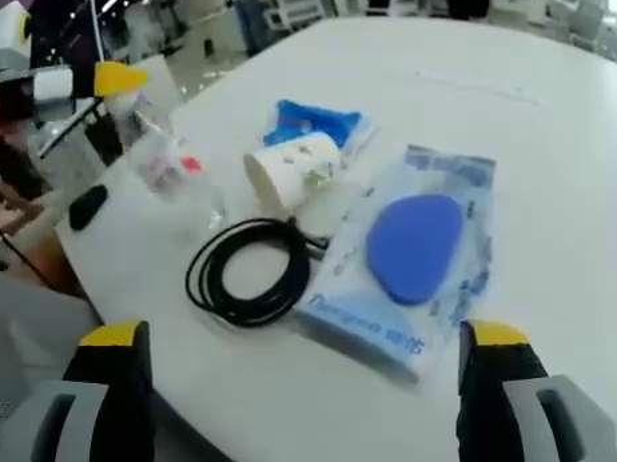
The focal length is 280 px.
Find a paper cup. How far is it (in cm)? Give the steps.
Location: (286, 172)
Opposite edges: (286, 141), (305, 198)
Size in pixels = sqrt((305 - 286)^2 + (198 - 141)^2) = 60 px
True size: about 5.7 cm
Distance from the camera = focal length * true size / size in pixels = 280 * 5.7 / 60 = 26.6 cm
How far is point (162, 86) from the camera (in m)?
1.739
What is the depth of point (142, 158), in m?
0.211
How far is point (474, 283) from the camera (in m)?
0.182
